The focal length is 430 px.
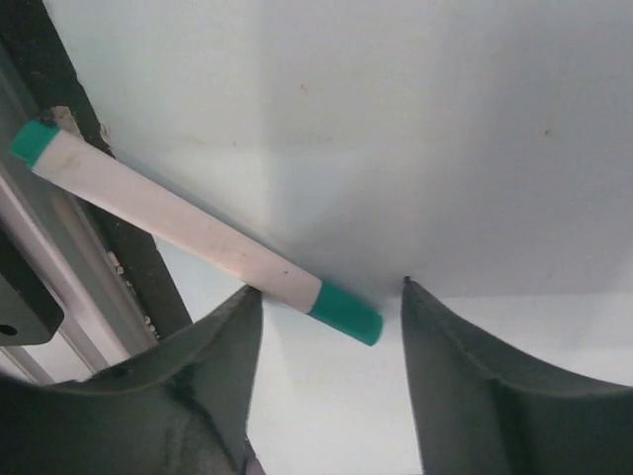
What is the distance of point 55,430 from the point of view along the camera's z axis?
4.2 cm

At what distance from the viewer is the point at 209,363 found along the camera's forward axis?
0.082 metres

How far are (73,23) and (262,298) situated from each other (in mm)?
93

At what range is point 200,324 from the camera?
0.336 feet

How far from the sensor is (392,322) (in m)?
0.162

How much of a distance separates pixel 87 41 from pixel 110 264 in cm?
8.3

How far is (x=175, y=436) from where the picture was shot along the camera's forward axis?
0.064 meters

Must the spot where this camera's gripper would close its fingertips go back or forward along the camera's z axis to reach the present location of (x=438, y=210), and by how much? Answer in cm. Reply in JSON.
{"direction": "back", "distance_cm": 2.3}

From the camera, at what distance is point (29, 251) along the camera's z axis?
0.144m

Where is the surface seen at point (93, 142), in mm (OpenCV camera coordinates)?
(-61, -26, 119)

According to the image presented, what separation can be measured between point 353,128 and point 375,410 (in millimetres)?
151

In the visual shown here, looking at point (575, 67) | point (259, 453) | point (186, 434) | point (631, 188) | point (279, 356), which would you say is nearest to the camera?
point (186, 434)

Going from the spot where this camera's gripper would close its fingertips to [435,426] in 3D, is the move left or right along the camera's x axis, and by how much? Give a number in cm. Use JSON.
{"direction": "right", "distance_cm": 2.1}

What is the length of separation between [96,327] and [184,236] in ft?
0.224

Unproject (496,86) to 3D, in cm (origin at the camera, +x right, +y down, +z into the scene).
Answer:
(4.3, -3.6, 10.1)

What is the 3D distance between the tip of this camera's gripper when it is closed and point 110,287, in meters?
0.083

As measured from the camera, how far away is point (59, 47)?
0.102 metres

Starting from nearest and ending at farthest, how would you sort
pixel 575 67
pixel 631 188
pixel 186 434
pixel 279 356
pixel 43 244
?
pixel 186 434 → pixel 575 67 → pixel 631 188 → pixel 43 244 → pixel 279 356

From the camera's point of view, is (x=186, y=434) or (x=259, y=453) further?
(x=259, y=453)

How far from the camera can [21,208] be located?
0.428ft

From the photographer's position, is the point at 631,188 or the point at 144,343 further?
the point at 144,343

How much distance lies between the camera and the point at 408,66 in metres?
0.099

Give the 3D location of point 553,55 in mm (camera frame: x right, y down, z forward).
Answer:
(55, -42, 95)

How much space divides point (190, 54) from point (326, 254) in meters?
0.071

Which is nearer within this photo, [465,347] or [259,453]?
[465,347]

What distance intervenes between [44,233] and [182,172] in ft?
0.176

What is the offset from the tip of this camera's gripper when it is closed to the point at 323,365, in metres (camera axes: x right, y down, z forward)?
(-0.002, 0.038, 0.033)
